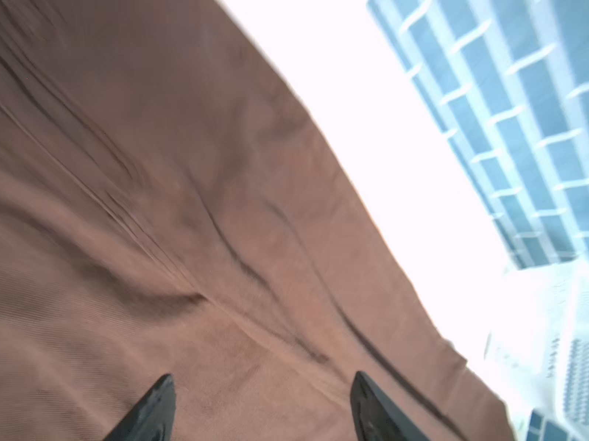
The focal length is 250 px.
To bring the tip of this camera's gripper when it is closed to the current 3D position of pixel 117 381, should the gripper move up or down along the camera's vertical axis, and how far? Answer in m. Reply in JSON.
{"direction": "down", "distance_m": 0.059}

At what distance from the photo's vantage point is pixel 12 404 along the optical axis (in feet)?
0.432

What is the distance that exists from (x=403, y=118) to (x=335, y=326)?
0.989 feet

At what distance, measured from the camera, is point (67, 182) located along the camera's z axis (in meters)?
0.158

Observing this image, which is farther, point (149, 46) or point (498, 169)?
point (498, 169)

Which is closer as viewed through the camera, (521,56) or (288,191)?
(288,191)

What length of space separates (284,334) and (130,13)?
30.1 cm

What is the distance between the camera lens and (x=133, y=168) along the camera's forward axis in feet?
0.603

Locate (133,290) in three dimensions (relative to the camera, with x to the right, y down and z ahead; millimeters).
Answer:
(-128, 52, 177)

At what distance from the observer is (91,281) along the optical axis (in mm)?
162

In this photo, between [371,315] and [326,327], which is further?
[371,315]

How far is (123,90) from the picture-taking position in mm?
184

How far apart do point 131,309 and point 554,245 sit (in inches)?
29.08

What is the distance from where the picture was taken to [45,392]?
142 millimetres

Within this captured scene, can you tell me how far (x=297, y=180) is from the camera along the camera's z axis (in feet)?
0.914

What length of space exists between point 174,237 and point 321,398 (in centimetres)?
24.3

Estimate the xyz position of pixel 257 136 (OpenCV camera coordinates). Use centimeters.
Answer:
(-3.9, -7.8, 25.1)

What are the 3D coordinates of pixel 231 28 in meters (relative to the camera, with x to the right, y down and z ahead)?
(-0.062, -0.170, 0.242)

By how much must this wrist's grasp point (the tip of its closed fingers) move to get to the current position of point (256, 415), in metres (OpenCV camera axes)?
(-0.026, 0.127, 0.145)

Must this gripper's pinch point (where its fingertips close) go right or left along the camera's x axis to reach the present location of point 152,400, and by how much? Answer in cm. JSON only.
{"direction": "left", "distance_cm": 3.1}

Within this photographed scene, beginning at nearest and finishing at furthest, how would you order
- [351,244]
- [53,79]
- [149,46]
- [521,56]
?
[53,79] < [149,46] < [351,244] < [521,56]

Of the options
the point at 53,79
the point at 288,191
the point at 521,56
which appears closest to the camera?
the point at 53,79

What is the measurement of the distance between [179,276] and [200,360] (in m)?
0.074

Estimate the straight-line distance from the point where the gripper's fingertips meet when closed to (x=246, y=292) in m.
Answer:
0.150

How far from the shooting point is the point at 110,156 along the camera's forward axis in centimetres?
17.5

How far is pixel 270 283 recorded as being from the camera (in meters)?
0.251

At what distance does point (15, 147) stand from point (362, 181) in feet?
1.101
